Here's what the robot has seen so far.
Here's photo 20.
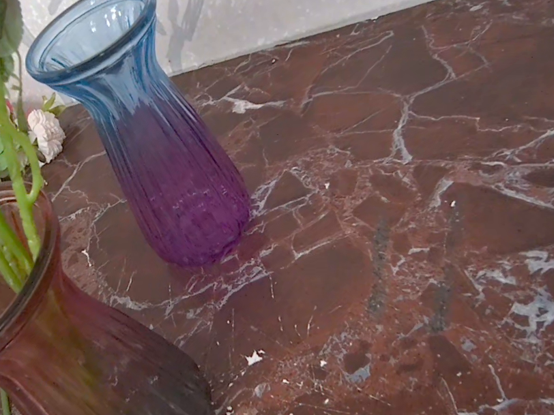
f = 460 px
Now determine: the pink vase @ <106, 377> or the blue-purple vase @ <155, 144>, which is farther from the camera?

blue-purple vase

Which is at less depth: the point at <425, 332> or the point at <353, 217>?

point at <425, 332>

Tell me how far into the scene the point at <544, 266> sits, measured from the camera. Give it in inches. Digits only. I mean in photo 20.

14.3

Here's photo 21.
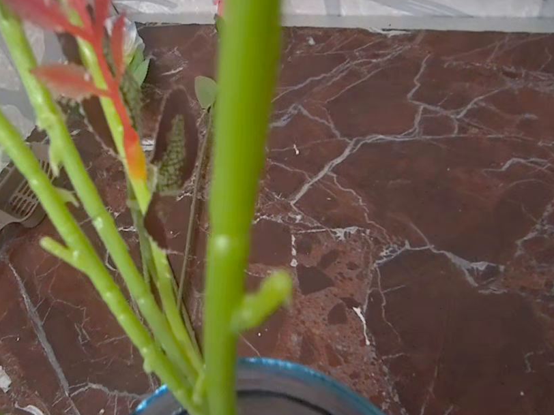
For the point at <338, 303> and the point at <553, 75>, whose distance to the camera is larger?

point at <553, 75>

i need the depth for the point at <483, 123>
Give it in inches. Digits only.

16.6

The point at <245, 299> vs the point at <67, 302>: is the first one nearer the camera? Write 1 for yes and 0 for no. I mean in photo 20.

0

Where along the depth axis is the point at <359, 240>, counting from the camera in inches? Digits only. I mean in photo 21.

15.5

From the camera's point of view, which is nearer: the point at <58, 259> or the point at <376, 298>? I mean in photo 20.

point at <58, 259>

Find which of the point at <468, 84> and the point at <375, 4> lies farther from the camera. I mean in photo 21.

point at <375, 4>

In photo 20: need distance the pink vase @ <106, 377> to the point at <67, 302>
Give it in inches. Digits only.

2.2

